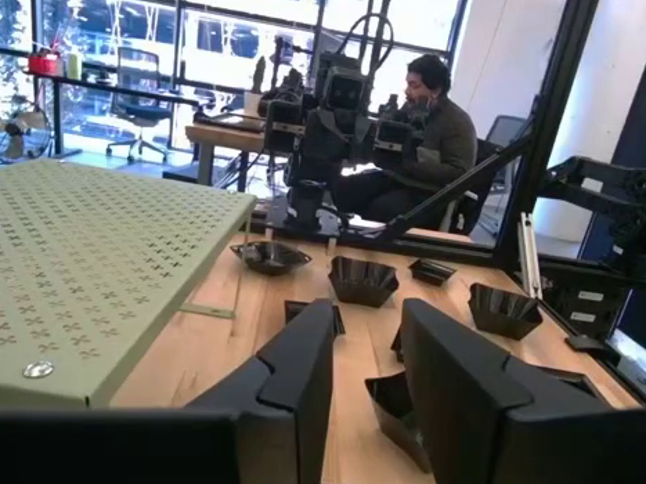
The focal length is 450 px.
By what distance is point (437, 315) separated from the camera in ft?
0.309

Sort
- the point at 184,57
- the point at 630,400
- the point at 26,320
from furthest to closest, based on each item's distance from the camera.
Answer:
the point at 184,57 → the point at 630,400 → the point at 26,320

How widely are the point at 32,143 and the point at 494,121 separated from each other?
4064mm

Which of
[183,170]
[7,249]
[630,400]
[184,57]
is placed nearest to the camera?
[7,249]

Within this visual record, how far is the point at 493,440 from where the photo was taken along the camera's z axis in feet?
0.199

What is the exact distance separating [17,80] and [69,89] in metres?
0.401

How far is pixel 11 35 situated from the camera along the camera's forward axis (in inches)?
152.23

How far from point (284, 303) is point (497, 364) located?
471mm

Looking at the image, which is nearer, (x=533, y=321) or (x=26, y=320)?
(x=26, y=320)

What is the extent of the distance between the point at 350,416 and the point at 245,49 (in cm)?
414.9

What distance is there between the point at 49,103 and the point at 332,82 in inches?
172.25

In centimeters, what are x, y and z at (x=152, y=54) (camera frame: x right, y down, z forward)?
(-152.2, -167.8, 401.8)

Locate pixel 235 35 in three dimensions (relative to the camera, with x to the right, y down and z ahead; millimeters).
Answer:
(-770, -1831, 3969)

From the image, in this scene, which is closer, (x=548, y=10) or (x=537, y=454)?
(x=537, y=454)

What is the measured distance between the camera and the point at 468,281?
27.81 inches

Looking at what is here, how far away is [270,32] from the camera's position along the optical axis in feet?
12.984

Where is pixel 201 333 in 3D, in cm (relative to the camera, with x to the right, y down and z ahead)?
(-12.0, 9.1, 44.4)

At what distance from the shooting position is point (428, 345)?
85 millimetres

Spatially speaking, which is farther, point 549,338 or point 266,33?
point 266,33

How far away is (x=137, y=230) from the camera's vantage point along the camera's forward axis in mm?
306

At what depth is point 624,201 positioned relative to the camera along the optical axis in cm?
78.3

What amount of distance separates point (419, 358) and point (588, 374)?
503 millimetres

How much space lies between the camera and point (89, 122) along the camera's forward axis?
13.795ft
